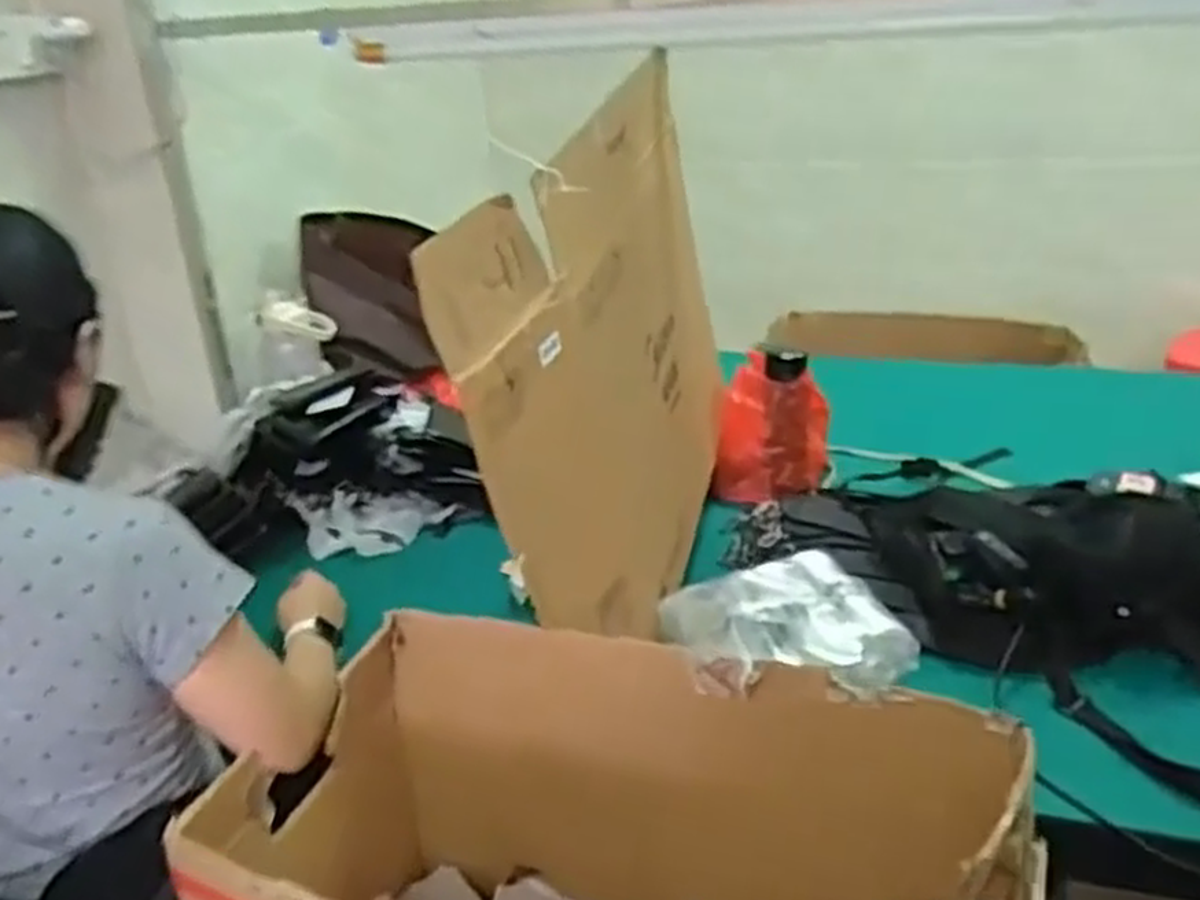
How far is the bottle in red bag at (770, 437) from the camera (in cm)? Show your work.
Edges: (757, 349), (757, 504)
Physical span ≈ 23.3 cm
Apparent span = 504 - 349 = 155 px
Focal length ≈ 1050 px
Depth = focal length * physical span / apparent span = 1050 * 23.3 / 155 = 157.8 cm
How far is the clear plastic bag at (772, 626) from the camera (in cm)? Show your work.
Edges: (661, 601), (919, 659)
Physical span ≈ 29.6 cm
Apparent span = sqrt((919 - 661)^2 + (659 - 601)^2) = 264 px
Depth = focal length * physical span / apparent span = 1050 * 29.6 / 264 = 117.7 cm
